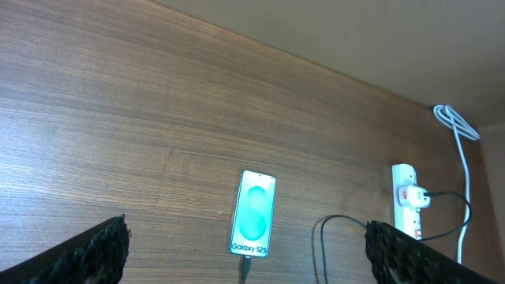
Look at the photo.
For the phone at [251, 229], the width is 0.070 meters.
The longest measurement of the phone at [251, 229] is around 0.144 meters.
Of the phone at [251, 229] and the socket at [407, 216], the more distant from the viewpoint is the socket.
